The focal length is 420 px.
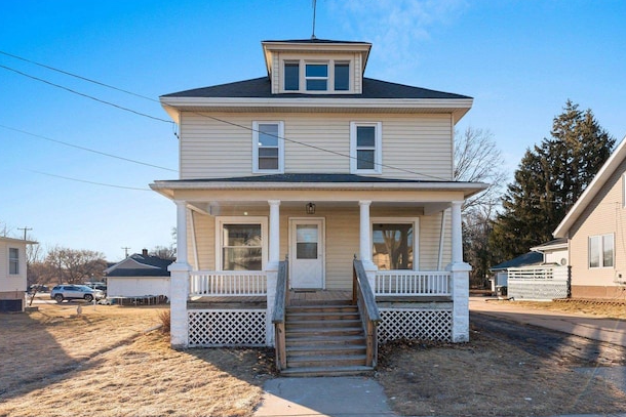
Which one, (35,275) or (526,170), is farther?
(35,275)

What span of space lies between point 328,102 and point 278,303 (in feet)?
20.0

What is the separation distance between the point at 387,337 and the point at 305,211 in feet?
13.5

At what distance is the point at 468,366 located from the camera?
295 inches

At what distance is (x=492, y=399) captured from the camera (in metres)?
5.74

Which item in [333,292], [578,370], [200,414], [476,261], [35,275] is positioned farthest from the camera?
[35,275]

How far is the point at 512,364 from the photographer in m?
7.62

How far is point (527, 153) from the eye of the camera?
3585cm

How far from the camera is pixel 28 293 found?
47743 mm

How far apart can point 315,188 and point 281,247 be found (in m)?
2.85

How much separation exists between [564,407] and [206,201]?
7.78 meters

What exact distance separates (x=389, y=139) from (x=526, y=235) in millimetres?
27615

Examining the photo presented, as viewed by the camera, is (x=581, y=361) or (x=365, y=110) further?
(x=365, y=110)

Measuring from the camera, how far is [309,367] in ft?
24.4

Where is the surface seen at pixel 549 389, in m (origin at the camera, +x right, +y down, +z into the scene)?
(3.47, 2.67, 6.13)

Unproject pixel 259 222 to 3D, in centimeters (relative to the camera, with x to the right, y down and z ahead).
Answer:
(-154, 41, 1195)

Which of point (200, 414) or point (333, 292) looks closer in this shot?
point (200, 414)

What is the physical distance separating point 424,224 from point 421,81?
8987 mm

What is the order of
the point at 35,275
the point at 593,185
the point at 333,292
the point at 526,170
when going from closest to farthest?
the point at 333,292
the point at 593,185
the point at 526,170
the point at 35,275

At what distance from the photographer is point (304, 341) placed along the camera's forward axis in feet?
26.6

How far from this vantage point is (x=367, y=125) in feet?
39.4

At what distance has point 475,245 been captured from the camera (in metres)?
45.4

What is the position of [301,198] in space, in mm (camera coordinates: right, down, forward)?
(-277, -242, 9766)
